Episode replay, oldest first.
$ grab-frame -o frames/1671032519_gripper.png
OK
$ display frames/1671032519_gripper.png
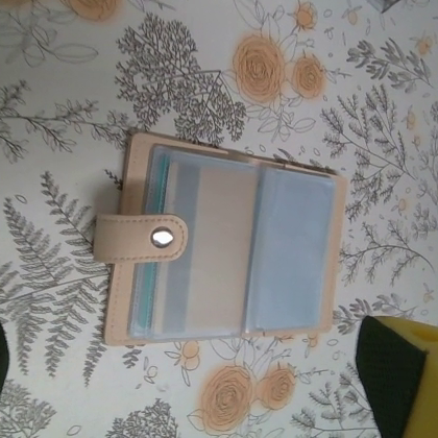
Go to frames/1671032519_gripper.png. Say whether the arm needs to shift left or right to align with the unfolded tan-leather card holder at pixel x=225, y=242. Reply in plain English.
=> Right, I think.
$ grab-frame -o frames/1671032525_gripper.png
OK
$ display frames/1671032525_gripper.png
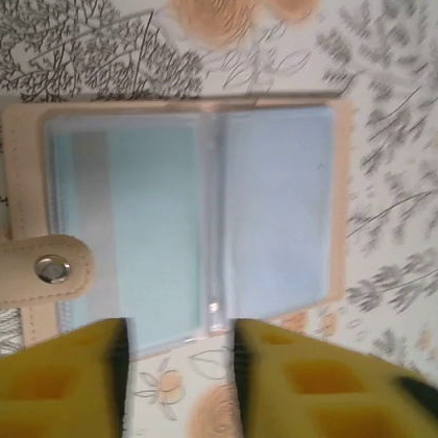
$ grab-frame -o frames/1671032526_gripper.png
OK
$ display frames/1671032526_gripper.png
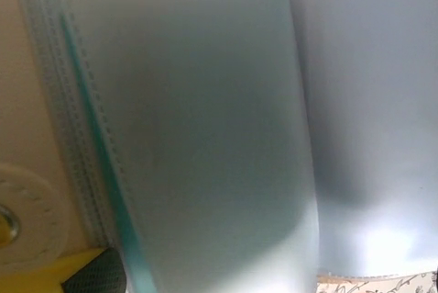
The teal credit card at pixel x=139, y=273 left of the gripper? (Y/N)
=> Y
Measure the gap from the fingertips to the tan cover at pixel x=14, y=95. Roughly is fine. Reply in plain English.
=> About 0.08 m from the tan cover at pixel x=14, y=95.
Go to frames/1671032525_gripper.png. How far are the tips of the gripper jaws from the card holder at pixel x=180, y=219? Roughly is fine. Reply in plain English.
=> The card holder at pixel x=180, y=219 is 0.07 m away.
